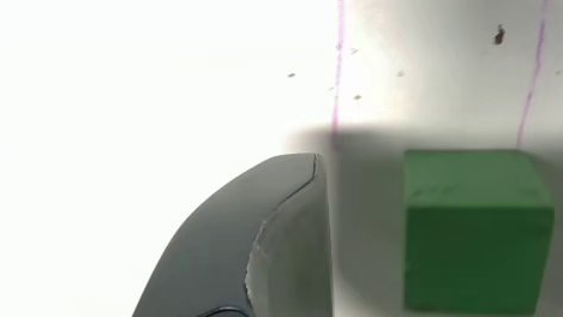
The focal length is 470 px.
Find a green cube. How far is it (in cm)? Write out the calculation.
Location: (477, 204)
Edges: (406, 232), (551, 232)
Size in pixels = 551 - 406 = 145 px
True size: about 3.9 cm
Depth = focal length * true size / size in pixels = 470 * 3.9 / 145 = 12.6 cm
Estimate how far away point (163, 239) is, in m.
0.196
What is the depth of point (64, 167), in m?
0.185
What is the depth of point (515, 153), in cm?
15.6
